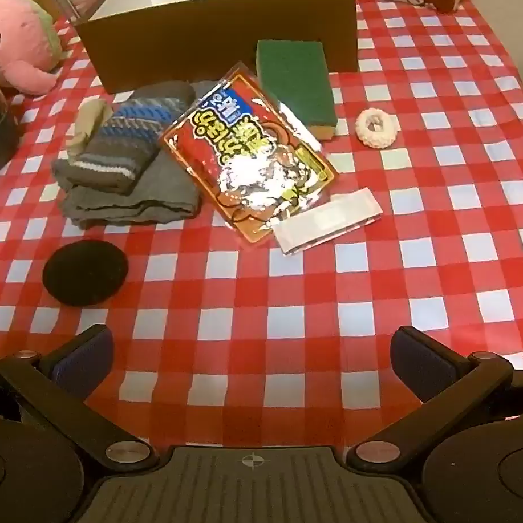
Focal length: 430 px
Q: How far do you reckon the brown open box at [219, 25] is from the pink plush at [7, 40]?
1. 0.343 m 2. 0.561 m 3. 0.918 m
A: 1. 0.343 m
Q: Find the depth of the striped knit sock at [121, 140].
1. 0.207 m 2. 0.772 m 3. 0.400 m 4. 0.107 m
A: 3. 0.400 m
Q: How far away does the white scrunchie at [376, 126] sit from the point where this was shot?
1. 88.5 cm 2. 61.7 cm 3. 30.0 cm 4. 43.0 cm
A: 4. 43.0 cm
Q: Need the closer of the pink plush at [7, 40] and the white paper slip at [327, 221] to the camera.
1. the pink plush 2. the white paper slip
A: 2. the white paper slip
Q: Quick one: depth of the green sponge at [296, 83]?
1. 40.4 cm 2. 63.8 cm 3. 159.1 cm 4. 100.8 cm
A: 1. 40.4 cm
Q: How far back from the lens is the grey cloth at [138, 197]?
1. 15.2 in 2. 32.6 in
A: 1. 15.2 in
